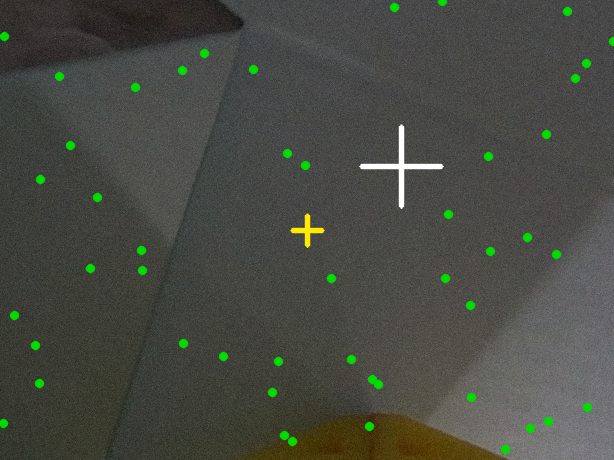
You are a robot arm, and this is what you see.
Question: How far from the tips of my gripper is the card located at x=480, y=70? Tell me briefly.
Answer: Straight-line range from the fingertips to the card located at x=480, y=70: 2.3 inches.

